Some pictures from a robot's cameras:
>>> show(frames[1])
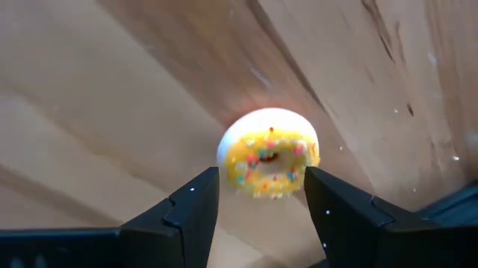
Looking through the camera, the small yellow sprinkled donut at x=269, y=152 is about 117 mm away.
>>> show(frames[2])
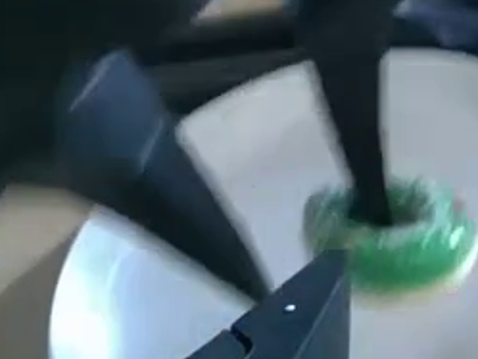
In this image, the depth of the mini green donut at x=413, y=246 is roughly 146 mm.
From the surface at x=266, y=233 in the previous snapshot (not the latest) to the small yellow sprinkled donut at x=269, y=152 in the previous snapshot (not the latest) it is 101 mm.
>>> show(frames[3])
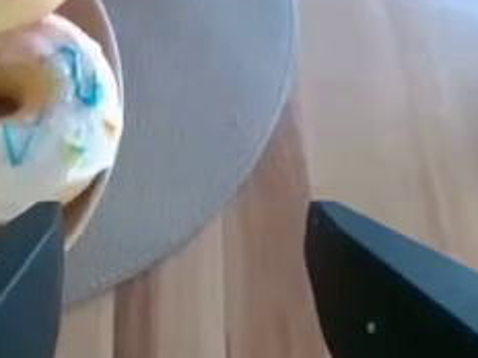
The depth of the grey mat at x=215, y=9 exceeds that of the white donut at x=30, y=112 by 118 mm.
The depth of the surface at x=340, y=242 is 95 mm.
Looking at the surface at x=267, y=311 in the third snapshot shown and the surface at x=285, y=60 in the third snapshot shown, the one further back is the surface at x=285, y=60 in the third snapshot shown.
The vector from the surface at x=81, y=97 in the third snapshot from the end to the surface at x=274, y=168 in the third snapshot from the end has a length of 95 mm.
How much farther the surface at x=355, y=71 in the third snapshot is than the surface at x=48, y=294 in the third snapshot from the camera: 259 mm.
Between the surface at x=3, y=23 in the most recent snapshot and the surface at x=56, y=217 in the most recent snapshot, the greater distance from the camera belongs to the surface at x=3, y=23 in the most recent snapshot.
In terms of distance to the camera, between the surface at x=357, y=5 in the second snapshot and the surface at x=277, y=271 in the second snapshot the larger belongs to the surface at x=277, y=271 in the second snapshot.
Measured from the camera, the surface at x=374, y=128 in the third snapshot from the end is 142 mm away.
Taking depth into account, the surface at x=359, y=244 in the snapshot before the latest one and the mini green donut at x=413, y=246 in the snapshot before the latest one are 14 mm apart.
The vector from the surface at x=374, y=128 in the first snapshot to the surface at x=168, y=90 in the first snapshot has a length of 117 mm.
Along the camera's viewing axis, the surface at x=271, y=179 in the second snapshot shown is 275 mm out.
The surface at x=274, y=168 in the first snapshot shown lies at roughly 125 mm from the camera.
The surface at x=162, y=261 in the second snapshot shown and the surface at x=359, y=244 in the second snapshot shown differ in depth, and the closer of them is the surface at x=359, y=244 in the second snapshot shown.
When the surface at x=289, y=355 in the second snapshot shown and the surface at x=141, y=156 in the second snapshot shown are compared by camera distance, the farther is the surface at x=141, y=156 in the second snapshot shown.
